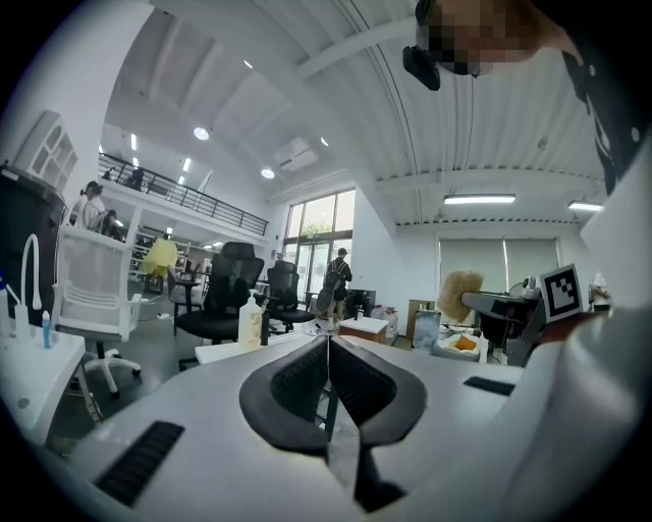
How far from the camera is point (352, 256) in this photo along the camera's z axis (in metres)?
4.485

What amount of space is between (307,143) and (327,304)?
487.8 centimetres

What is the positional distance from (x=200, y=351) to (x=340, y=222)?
5194 mm

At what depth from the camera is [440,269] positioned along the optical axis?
10.848ft

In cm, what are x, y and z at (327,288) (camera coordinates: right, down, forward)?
(0.6, 52.7, 287.6)

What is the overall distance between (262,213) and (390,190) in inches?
247.31

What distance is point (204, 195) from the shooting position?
464.6cm

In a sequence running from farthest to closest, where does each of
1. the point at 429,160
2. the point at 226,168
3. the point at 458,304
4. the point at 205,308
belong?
1. the point at 226,168
2. the point at 429,160
3. the point at 205,308
4. the point at 458,304

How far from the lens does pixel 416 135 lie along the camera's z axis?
133.8 centimetres

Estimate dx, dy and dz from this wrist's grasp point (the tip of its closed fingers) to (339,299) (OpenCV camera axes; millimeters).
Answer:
(239, 717, 2858)

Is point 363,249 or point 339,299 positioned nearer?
point 339,299

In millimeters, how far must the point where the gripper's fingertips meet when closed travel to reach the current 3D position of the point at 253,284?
1476

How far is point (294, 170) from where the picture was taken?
551.7 centimetres

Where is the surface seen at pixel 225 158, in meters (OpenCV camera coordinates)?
(-4.017, -4.030, 4.786)

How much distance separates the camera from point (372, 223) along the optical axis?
4.330m

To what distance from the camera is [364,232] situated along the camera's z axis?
442.8 centimetres

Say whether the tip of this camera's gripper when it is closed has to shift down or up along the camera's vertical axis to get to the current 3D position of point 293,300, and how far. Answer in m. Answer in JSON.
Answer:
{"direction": "down", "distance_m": 0.542}

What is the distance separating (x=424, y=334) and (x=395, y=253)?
208.2cm

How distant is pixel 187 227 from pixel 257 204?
3.141 m

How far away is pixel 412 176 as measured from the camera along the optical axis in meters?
1.986

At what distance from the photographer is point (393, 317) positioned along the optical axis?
3.065 m

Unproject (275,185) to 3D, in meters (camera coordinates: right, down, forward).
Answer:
(-2.334, -3.405, 6.372)

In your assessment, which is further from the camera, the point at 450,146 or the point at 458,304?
the point at 450,146

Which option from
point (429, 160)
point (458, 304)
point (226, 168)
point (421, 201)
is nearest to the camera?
point (458, 304)

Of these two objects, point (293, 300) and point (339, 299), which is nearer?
point (293, 300)

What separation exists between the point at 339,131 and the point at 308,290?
16.096 feet

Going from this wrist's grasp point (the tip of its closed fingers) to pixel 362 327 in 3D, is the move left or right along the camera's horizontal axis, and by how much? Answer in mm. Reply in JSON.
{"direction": "right", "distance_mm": 344}
